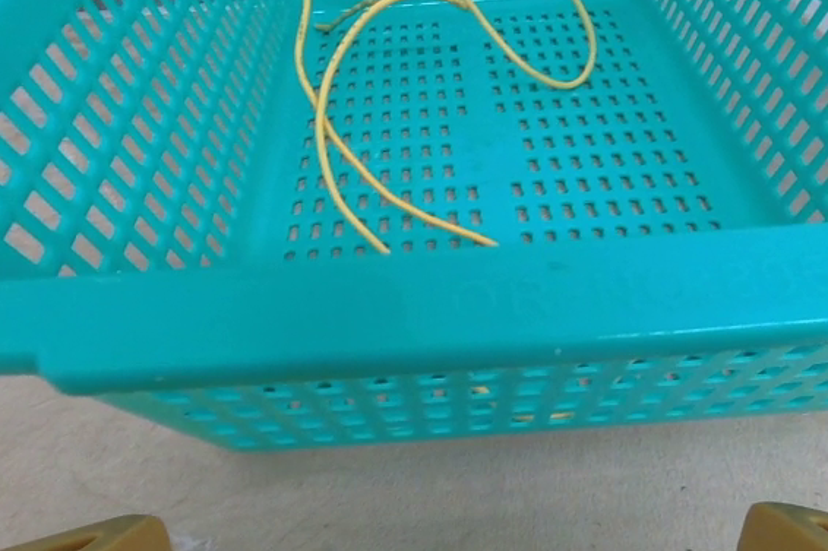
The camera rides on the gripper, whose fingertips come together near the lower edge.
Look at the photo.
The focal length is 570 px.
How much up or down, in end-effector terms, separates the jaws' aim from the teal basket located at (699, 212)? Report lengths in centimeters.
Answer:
1.5 cm up
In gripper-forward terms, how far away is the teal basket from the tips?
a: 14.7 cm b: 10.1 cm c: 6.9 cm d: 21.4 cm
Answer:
a
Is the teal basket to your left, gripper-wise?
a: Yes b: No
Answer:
b
